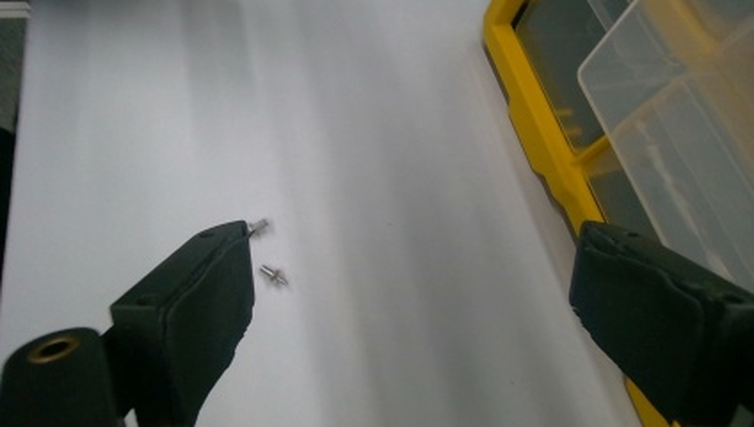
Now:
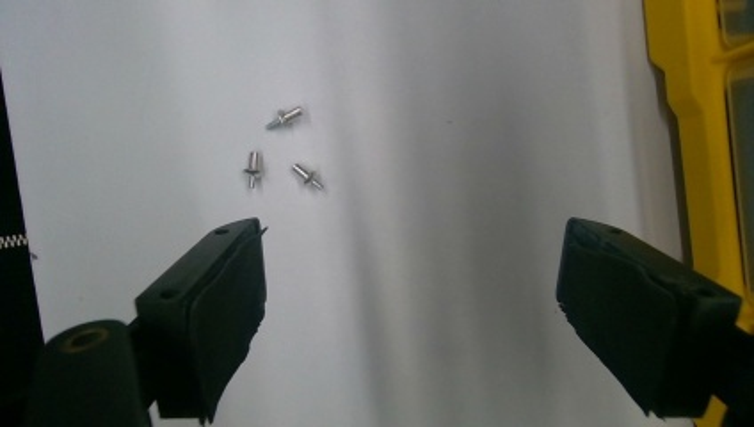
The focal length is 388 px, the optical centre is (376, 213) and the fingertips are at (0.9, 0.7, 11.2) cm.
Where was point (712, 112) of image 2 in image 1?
[583, 199]
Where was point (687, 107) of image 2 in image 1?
[566, 196]
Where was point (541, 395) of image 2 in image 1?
out of view
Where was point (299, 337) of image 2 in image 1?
out of view
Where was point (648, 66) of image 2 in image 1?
[534, 176]
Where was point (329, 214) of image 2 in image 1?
[293, 304]
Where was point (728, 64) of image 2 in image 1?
[582, 166]
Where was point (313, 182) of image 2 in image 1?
[278, 278]
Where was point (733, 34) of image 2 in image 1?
[578, 147]
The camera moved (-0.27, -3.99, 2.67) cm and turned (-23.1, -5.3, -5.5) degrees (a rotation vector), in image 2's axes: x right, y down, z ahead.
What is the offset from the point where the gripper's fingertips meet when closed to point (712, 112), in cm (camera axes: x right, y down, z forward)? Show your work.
Same point in image 1: (583, 199)
Lens distortion: small
With the camera's turn undone = (583, 199) rotated by (23.1, 5.3, 5.5) degrees = (664, 51)
Parallax in y = 51 − 112 = -61 px
Pixels from centre = 51 − 213 = -162 px
Depth = (focal length × move down − pixels from centre × move ahead) / parallax = (388 × (-3.99) − (-162) × 2.67) / (-61) = (-1548.12 − (-432.54)) / (-61) = -1115.58 / (-61) = 18.3 cm
Right of the camera ≈ 16.0 cm
Down from the camera ≈ -4.8 cm
Offset = (right, down, depth) − fingertips = (16.0, -4.8, 18.3) − (0.9, 0.7, 11.2) = (15.1, -5.5, 7.1) cm
Would the fingertips close on that exact spot? no
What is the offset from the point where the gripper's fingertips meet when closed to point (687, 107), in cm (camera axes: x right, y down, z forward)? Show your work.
Same point in image 1: (566, 196)
Lens distortion: small
With the camera's turn undone = (566, 196) rotated by (23.1, 5.3, 5.5) degrees = (644, 46)
Parallax in y = 46 − 107 = -61 px
Pixels from centre = 46 − 213 = -167 px
Depth = (focal length × move down − pixels from centre × move ahead) / parallax = (388 × (-3.99) − (-167) × 2.67) / (-61) = (-1548.12 − (-445.89)) / (-61) = -1102.23 / (-61) = 18.1 cm
Right of the camera ≈ 14.7 cm
Down from the camera ≈ -5.0 cm
Offset = (right, down, depth) − fingertips = (14.7, -5.0, 18.1) − (0.9, 0.7, 11.2) = (13.8, -5.7, 6.9) cm
Would the fingertips close on that exact spot? no
